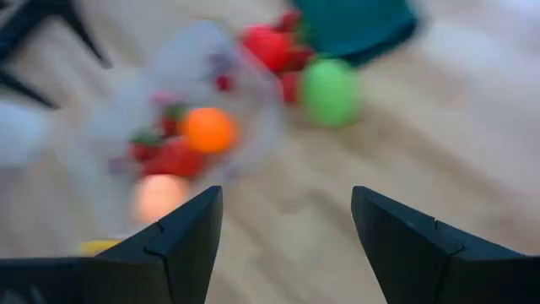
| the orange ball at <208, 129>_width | 2 in |
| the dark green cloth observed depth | 12 in |
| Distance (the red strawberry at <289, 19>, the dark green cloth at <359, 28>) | 3 in |
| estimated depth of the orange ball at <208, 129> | 11 in |
